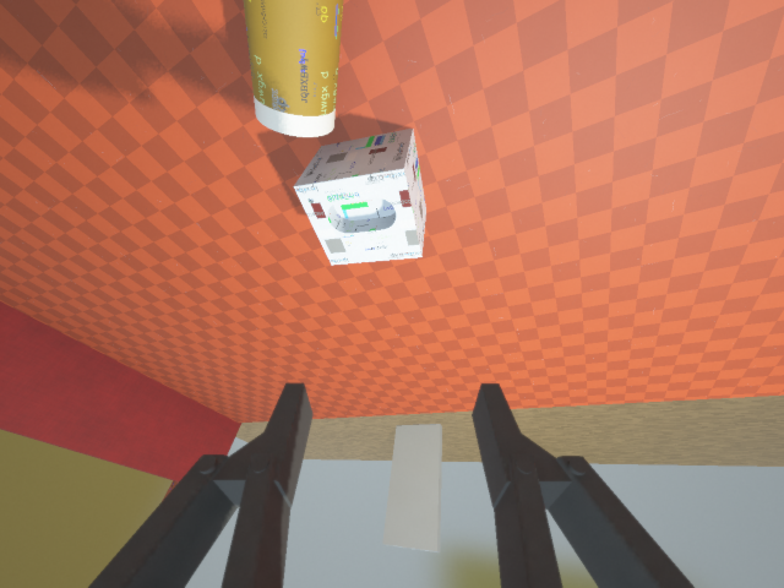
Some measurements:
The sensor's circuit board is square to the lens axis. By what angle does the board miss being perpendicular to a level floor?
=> 42 deg
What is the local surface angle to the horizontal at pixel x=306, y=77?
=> 33 deg
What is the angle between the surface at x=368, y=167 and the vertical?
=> 0 deg
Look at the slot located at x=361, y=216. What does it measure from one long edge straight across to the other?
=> 3.1 cm
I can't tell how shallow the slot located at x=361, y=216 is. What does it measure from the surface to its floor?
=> 2.0 cm
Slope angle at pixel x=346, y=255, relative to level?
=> 0 deg
